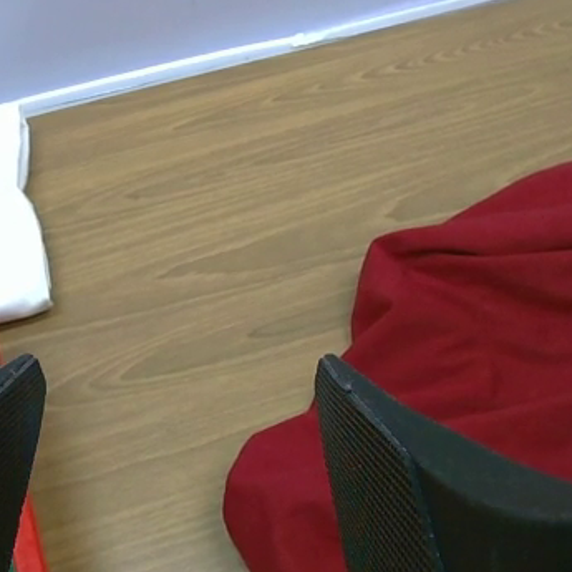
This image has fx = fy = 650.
Can you see if the red cloth at (551, 322) is left of the fingertips? Return a boolean.
false
How far does the camera sit from the red cloth at (551, 322)? I need it in centimeters. Leave out the unit.
44.0
